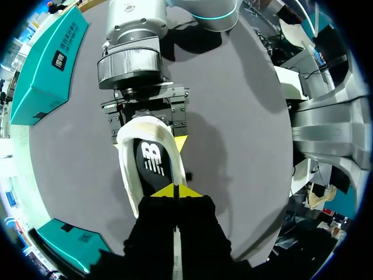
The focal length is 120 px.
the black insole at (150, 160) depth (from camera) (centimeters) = 19.4
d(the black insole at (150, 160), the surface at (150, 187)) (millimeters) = 49
